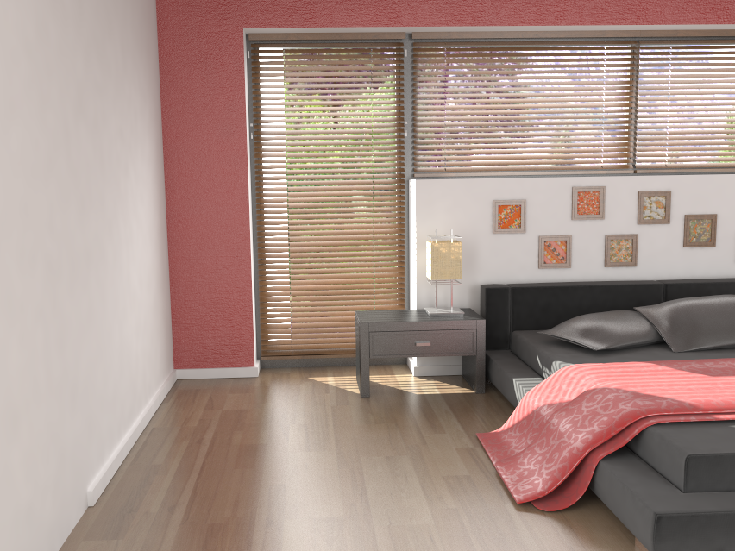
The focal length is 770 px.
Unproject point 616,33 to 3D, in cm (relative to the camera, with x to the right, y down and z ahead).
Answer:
(155, -151, 483)

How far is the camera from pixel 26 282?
227cm

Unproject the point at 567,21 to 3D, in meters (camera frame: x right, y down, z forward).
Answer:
(1.19, -1.52, 4.64)

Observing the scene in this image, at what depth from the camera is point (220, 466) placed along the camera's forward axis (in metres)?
3.23

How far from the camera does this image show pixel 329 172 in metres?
4.81

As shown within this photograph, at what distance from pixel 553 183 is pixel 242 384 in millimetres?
2227

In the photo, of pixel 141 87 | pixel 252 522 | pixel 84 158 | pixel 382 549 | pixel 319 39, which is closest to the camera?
pixel 382 549

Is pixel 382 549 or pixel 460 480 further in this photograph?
pixel 460 480

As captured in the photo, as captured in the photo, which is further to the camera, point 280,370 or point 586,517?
point 280,370

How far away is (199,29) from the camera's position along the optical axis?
14.7 feet

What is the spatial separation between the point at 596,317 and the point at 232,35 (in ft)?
8.60

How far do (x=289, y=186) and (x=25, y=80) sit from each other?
2.61m

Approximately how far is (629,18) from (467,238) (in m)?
1.64

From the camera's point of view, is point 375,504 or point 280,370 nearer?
point 375,504

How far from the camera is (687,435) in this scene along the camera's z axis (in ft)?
8.68

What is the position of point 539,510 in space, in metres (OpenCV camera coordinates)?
(0.62, 0.85, 2.78)

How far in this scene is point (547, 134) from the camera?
4895 millimetres

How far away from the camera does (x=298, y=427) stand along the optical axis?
375 centimetres

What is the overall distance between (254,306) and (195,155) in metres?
1.00

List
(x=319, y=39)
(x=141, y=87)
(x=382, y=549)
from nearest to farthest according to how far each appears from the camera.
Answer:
(x=382, y=549) < (x=141, y=87) < (x=319, y=39)

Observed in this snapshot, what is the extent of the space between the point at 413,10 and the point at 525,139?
107cm

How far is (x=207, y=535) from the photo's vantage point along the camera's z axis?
260 centimetres

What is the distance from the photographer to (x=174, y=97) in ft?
14.8
